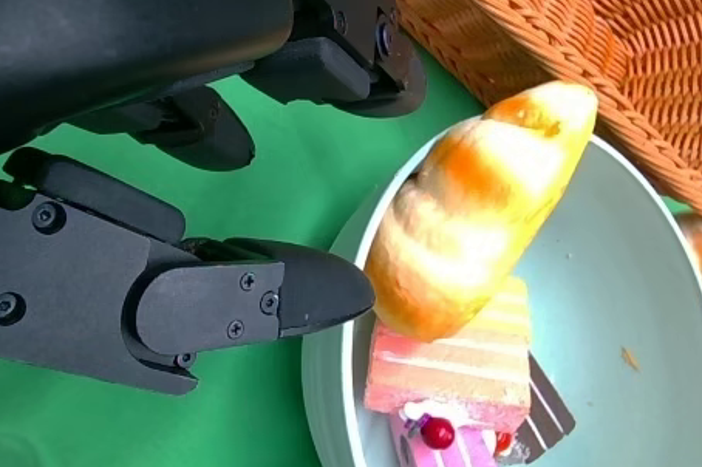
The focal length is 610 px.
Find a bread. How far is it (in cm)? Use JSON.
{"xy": [456, 228], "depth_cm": 20.0}
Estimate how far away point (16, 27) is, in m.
0.065
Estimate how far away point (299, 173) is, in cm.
30.7
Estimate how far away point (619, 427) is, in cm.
29.8
